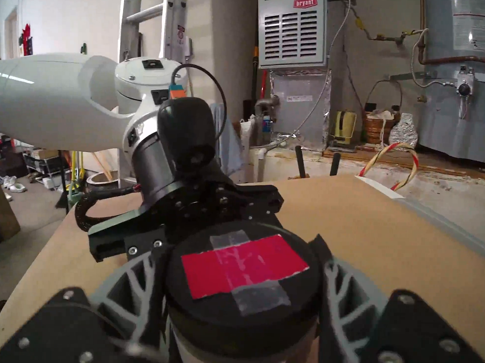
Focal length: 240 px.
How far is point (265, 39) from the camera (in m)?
1.21
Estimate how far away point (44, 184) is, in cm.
256.8
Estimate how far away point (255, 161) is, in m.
1.40
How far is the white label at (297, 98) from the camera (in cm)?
145.0
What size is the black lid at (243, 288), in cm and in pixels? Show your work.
True span ≈ 6.1 cm
Endpoints: (165, 283), (320, 294)
Span in the image = √((320 − 165)² + (294 − 283)²) = 155 px
